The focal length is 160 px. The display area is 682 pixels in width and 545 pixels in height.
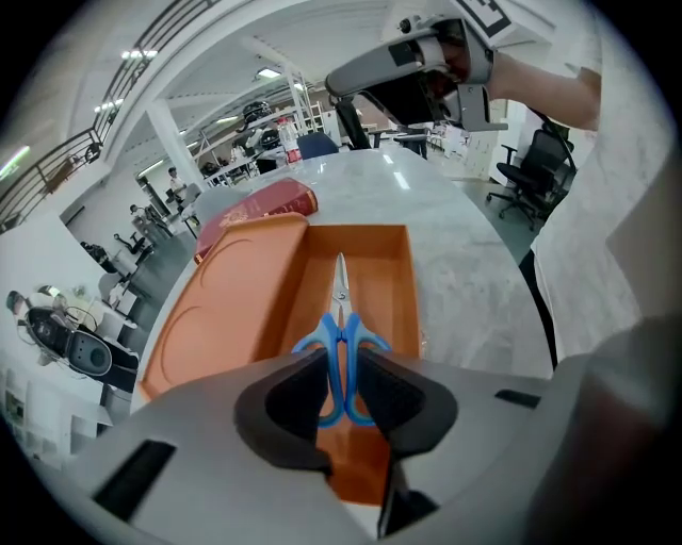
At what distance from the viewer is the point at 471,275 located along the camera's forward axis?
0.590ft

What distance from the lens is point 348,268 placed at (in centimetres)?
21.3

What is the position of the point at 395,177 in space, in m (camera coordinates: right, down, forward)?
(0.152, -0.262, 0.398)

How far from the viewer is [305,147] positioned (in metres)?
1.198

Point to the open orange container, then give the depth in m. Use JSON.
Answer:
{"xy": [389, 278], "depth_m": 0.195}

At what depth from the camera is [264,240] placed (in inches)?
7.39

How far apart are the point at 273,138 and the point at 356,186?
2.210 meters

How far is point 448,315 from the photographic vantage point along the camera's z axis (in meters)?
0.158

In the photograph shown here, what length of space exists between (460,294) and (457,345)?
6.3cm

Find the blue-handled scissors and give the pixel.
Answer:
(339, 293)

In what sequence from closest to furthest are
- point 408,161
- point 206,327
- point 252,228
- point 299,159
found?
point 206,327 → point 252,228 → point 408,161 → point 299,159

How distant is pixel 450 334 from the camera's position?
145 mm

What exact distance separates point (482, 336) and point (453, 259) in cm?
11.1

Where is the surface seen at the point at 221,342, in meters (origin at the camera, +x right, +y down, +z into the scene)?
(-0.105, 0.062, 0.115)

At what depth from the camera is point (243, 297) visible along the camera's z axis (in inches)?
5.57

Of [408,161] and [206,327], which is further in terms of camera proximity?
[408,161]

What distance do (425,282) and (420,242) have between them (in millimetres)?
75

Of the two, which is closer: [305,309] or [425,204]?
[305,309]

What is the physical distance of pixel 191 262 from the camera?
0.328 m
